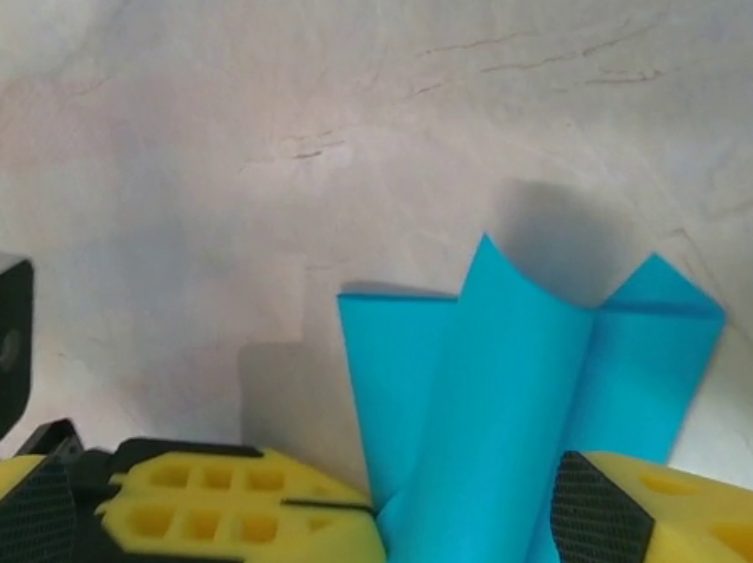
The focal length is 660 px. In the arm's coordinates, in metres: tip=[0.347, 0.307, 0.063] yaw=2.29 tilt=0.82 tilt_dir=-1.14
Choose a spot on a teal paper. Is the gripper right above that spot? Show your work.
Teal paper: at (482, 382)
Spot straight below the gripper: (480, 384)
Offset right in the image: about 0.000 m
Offset up in the image: about 0.000 m
Image right, in the arm's axes = (cos(yaw), sin(yaw)) = (cos(2.29), sin(2.29)) = (-0.659, 0.752)
Image up, in the arm's axes = (-sin(yaw), cos(yaw)) = (-0.752, -0.659)
Move = offset right * image right + offset up * image up = 0.000 * (-0.659, 0.752) + 0.000 * (-0.752, -0.659) = (0.000, 0.000) m
New position = tip + move = (0.347, 0.307) + (0.000, 0.000) = (0.347, 0.307) m
Length of the move = sqrt(0.000^2 + 0.000^2) = 0.000 m
Lined up (within 0.02 m)? 0.000 < 0.02, so yes
